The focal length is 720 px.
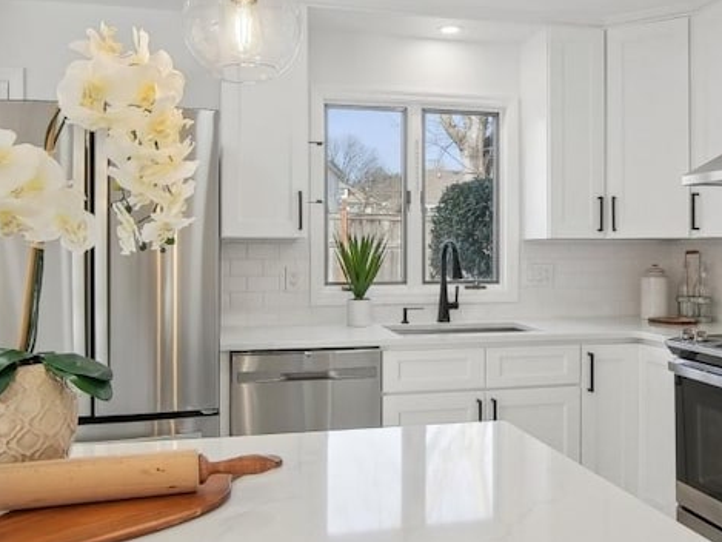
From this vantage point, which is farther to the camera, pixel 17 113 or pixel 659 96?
pixel 659 96

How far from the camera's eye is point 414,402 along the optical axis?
306 cm

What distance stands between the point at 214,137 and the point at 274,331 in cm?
96

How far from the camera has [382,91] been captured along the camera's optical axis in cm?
369

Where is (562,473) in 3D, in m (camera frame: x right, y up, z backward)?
(0.35, -0.35, -1.24)

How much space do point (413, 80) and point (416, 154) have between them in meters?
0.39

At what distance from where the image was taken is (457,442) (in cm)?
141

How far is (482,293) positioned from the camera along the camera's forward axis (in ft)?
12.5

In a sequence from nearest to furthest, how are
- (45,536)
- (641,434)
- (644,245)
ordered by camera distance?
(45,536) → (641,434) → (644,245)

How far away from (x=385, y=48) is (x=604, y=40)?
1100 mm

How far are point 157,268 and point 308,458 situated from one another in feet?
5.18

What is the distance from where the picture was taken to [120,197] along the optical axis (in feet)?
8.87

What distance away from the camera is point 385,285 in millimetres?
3776

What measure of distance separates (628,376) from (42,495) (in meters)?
2.77

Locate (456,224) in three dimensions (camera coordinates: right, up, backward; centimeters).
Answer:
(52, 26, -388)

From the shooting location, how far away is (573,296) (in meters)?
3.89

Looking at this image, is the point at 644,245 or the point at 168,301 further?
the point at 644,245

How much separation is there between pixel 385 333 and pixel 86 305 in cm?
123

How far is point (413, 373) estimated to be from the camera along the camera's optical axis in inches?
121

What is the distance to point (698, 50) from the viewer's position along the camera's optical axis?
3.21 m

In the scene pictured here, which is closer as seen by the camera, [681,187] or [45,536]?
[45,536]

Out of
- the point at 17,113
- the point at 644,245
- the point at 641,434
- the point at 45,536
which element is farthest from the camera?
the point at 644,245

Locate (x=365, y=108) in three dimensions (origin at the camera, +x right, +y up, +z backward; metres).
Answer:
(0.03, 0.86, -3.76)
